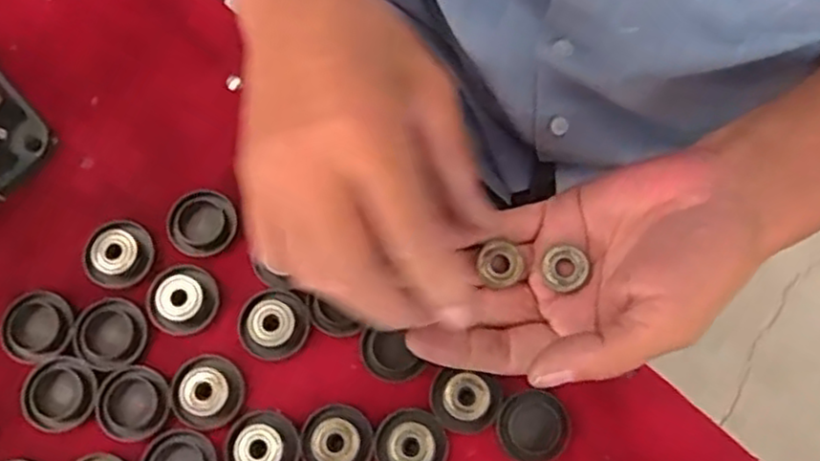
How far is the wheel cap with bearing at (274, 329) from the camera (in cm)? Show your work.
Endpoints: (237, 325), (310, 325)
True size ≈ 3.4 cm
Apparent size = 310 − 237 = 73 px
Focal length ≈ 710 px
Distance = focal length × true size ÷ apparent size = 710 × 3.4 ÷ 73 = 33.1 cm
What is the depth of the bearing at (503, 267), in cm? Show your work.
Endpoints: (475, 264), (525, 264)
True size ≈ 2.3 cm
Apparent size = 525 − 475 = 50 px
Distance = focal length × true size ÷ apparent size = 710 × 2.3 ÷ 50 = 32.7 cm
